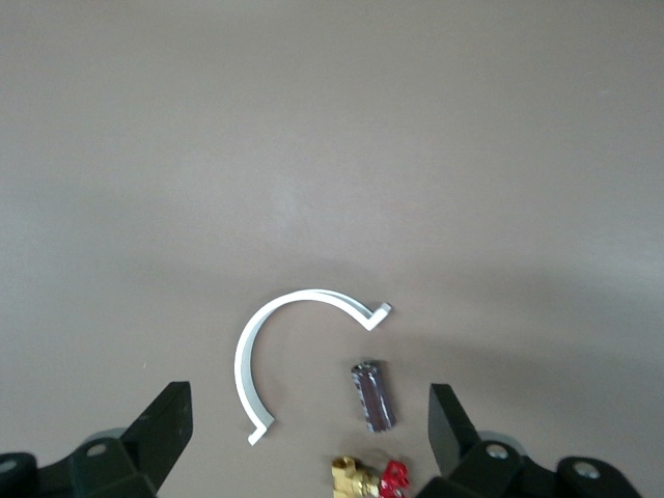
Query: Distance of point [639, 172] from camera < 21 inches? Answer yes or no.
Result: Yes.
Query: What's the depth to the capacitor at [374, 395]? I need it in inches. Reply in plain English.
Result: That's 14.9 inches.
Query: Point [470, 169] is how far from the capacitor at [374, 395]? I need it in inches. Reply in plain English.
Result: Estimated: 9.1 inches.
